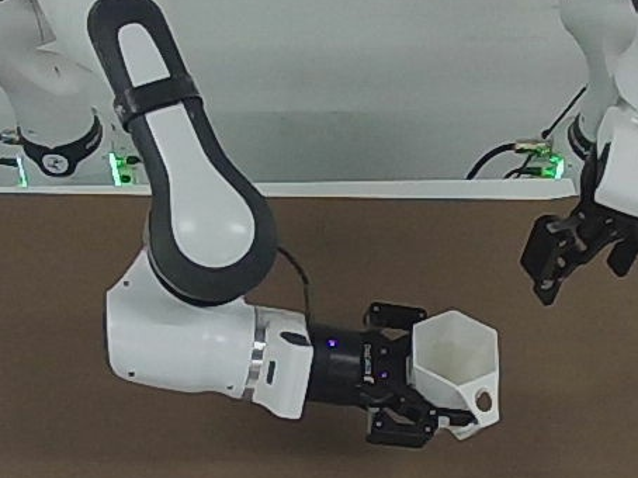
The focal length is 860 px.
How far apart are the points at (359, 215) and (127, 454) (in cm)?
47.7
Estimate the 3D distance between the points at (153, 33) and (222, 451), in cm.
48.1
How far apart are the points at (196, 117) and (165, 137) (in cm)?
2.9
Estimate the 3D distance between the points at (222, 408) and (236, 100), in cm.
102.9
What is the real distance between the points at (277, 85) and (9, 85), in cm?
76.8
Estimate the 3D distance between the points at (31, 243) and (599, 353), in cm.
76.8
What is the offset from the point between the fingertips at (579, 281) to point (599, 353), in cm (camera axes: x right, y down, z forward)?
11.9, 6.0, 32.2
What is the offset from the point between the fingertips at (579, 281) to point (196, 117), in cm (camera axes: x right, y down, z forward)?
-32.6, -12.0, -8.9
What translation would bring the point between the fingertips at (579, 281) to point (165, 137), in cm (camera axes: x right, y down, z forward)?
-34.9, -10.3, -9.5
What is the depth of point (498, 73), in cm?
183.0
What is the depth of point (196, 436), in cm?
101.1
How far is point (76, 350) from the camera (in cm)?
107.9
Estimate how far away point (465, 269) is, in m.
1.170
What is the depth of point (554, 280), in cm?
70.8
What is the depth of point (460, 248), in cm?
118.9
